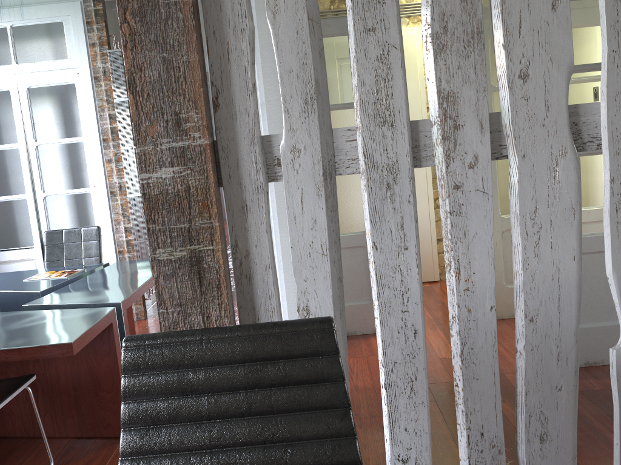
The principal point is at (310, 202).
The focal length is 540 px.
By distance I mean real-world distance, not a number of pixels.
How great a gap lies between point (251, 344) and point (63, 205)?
4438mm

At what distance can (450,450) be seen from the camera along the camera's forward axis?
2.30m

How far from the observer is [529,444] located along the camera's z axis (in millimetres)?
1406

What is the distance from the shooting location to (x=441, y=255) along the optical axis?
194 inches

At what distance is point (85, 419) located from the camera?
2708 millimetres

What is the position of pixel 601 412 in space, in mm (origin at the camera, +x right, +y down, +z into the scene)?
(1347, 973, 2483)

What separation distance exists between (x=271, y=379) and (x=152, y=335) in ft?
0.81

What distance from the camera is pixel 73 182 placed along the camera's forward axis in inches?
192

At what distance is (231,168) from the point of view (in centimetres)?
133

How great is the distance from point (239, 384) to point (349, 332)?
2835 millimetres

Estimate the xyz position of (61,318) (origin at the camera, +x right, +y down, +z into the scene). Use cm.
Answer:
(-119, 55, 256)

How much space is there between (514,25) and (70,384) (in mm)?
2584

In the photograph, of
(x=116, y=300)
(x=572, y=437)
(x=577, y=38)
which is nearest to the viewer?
(x=572, y=437)

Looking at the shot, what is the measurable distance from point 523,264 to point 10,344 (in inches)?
80.2

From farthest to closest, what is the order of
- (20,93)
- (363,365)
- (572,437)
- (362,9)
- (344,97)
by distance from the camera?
(20,93) > (344,97) > (363,365) > (572,437) > (362,9)

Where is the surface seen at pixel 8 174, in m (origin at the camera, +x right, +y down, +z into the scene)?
(-2.75, -0.25, 4.88)

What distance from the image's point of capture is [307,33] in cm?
130

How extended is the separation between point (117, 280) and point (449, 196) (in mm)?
2513

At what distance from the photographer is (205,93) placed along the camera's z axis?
4.22 feet

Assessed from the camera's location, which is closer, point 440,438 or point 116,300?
point 440,438

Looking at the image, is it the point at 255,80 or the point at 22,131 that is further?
the point at 22,131

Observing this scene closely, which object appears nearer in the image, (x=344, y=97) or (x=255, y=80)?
(x=255, y=80)

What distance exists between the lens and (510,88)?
1.31 meters
